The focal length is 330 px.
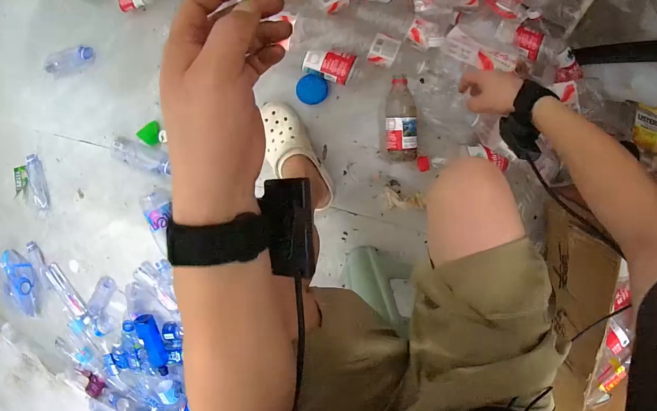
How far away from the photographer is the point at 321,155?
681mm

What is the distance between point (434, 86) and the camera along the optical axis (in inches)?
23.08

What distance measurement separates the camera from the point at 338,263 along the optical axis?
0.757m

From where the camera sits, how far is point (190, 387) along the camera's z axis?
0.199m

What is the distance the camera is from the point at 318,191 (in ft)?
2.076

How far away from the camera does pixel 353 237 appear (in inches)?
28.70

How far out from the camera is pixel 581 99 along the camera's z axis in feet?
1.504

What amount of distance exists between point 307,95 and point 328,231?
299 mm

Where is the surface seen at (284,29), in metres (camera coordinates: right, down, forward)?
(-0.032, -0.118, 0.196)

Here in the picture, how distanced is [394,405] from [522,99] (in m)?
0.401

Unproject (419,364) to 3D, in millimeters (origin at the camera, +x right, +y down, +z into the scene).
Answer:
(113, 202, 369)

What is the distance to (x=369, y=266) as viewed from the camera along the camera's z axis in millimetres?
687

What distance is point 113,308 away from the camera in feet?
2.526

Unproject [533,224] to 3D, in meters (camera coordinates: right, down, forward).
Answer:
(0.503, 0.036, 0.692)
